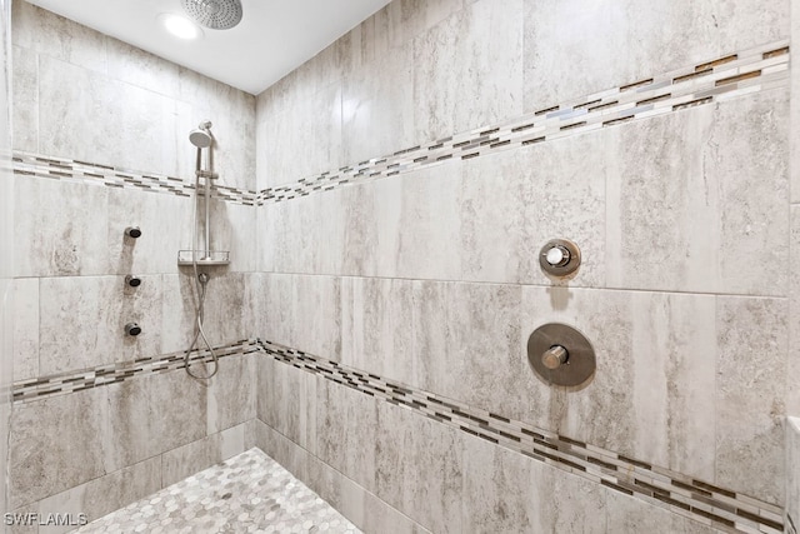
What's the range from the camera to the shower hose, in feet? about 7.4 feet
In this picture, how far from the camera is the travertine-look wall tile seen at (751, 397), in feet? about 3.4 feet
